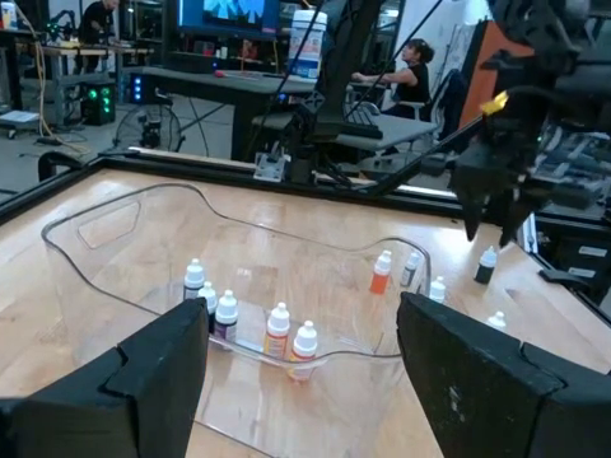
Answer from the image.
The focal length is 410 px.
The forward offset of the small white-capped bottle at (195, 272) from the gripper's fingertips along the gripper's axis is 252 millimeters.
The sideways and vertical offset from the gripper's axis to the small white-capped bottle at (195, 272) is 73 millimeters left and 110 millimeters down.
